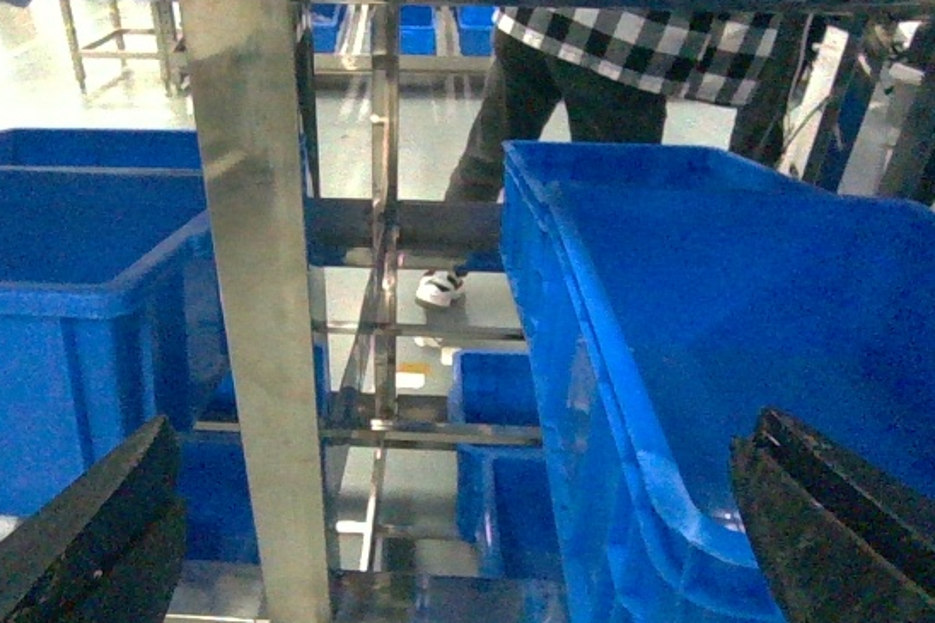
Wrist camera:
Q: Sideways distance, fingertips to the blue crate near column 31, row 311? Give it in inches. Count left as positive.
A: 8.7
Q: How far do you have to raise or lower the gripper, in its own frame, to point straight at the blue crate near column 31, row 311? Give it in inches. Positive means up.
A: -5.9
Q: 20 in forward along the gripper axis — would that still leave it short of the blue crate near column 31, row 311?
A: no
